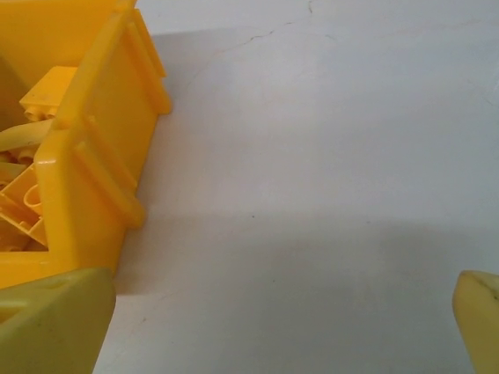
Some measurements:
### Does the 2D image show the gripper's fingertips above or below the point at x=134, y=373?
Above.

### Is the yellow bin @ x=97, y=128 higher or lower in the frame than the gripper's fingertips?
Higher.

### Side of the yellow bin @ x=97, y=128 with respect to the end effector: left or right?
left

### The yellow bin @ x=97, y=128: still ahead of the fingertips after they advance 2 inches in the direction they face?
Yes.

